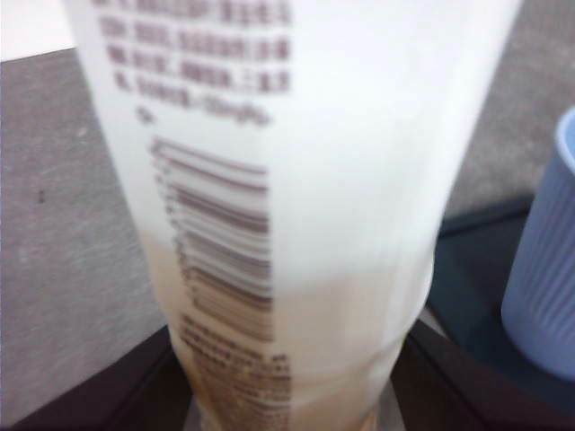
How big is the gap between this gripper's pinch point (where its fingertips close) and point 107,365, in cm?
13.9

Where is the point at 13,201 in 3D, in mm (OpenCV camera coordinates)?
(-206, -11, 301)

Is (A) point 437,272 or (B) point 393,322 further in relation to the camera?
(A) point 437,272

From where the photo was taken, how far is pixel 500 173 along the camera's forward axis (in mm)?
295

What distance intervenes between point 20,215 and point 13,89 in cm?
21.0

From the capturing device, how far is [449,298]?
220 mm

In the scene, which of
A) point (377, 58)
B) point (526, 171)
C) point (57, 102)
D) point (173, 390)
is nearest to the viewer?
point (377, 58)

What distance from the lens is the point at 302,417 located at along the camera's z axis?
8.3cm

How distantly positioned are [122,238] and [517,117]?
1.058ft

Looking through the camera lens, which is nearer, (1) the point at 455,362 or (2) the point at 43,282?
(1) the point at 455,362

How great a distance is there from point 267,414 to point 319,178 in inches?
2.17

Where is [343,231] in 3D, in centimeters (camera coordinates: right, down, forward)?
(0.7, 0.2, 5.4)

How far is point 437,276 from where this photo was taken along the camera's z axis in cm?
23.1

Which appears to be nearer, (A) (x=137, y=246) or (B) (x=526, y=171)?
(A) (x=137, y=246)

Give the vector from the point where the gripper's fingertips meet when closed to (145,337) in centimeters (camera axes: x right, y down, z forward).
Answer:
(-8.1, 3.5, 9.7)

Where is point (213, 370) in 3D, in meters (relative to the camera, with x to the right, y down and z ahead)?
(-0.015, 0.029, 0.078)

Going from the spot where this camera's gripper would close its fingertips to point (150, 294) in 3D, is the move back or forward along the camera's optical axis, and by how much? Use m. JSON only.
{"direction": "forward", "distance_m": 0.116}

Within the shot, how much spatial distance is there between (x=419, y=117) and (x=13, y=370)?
0.809 ft

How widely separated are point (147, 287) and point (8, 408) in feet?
0.28

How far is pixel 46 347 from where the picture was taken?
0.22 metres

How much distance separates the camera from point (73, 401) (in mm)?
74

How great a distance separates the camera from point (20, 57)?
1.518 ft

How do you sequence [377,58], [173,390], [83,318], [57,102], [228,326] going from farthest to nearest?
[57,102], [83,318], [173,390], [228,326], [377,58]

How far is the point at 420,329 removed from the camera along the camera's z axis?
0.330 feet

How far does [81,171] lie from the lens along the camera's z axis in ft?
1.06

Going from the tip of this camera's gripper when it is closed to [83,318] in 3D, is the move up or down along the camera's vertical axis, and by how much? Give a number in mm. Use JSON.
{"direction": "down", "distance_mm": 28}

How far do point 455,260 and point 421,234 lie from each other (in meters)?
0.19
